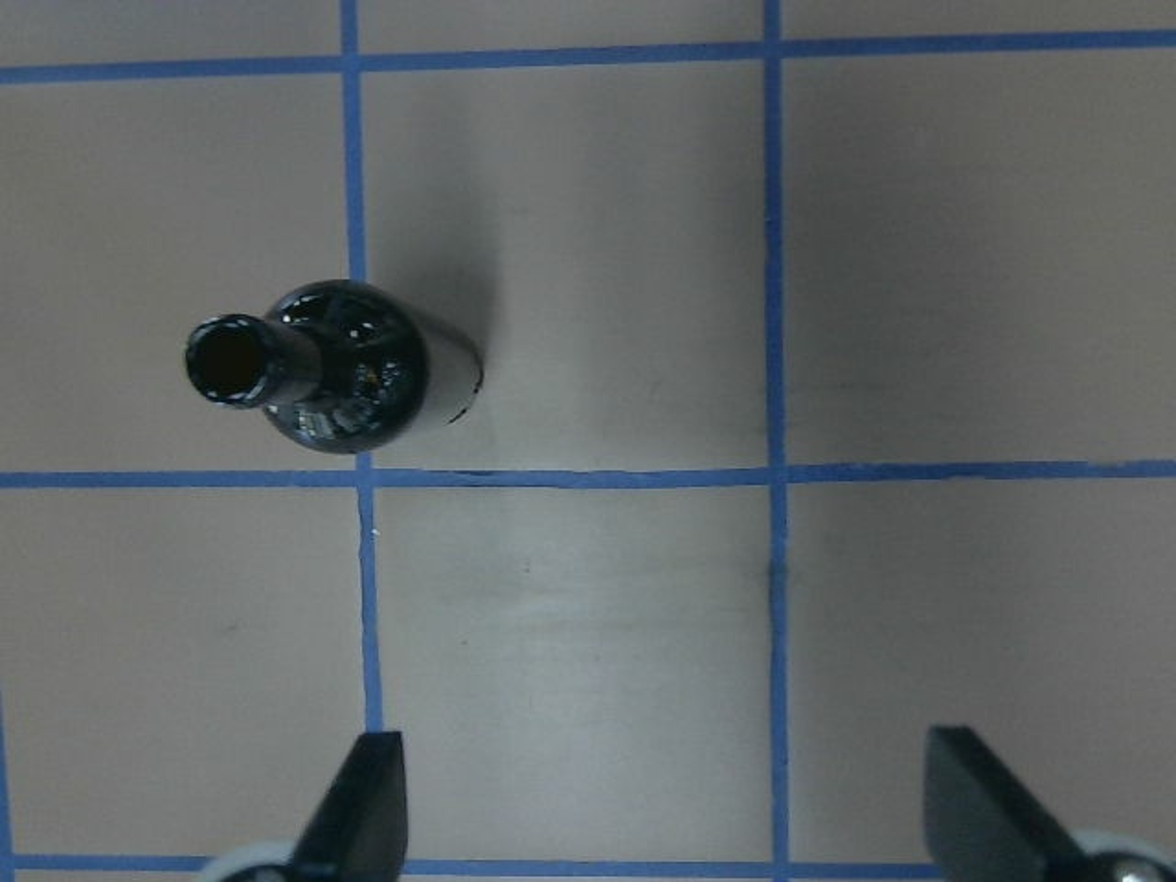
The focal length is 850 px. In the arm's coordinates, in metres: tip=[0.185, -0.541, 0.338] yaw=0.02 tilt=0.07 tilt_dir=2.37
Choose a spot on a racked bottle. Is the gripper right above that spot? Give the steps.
Racked bottle: pixel (344, 366)
Where the gripper would land: (643, 510)
Error right in the image ≈ -0.110 m
Error up in the image ≈ 0.078 m
Image right, in the arm's axes = (cos(yaw), sin(yaw)) = (cos(0.02), sin(0.02)) = (1.000, 0.020)
Image up, in the arm's axes = (-sin(yaw), cos(yaw)) = (-0.020, 1.000)
Move = error right × image right + error up × image up = -0.110 × (1.000, 0.020) + 0.078 × (-0.020, 1.000) = (-0.112, 0.076) m
New position = tip + move = (0.185, -0.541) + (-0.112, 0.076) = (0.073, -0.465) m
Distance to move = √((-0.112)² + 0.076²) = 0.135 m
Lined up (within 0.02 m)? 0.135 ≥ 0.02, so no
